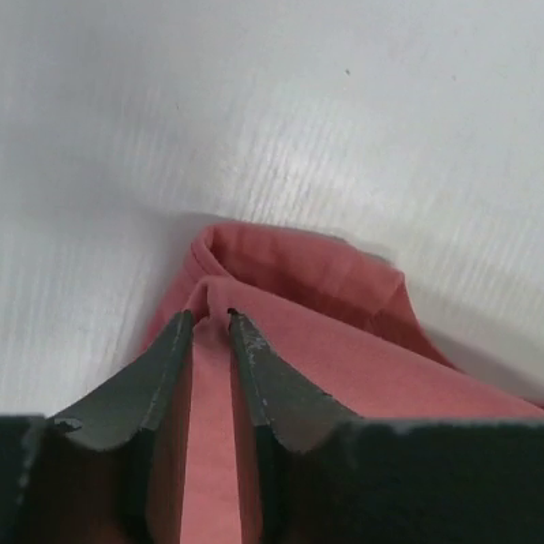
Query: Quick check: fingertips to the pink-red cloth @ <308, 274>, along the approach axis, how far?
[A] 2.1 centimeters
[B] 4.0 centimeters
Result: B
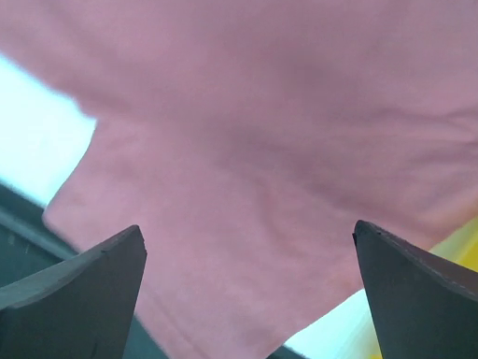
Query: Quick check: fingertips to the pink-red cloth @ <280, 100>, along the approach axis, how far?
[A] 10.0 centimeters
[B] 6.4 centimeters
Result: A
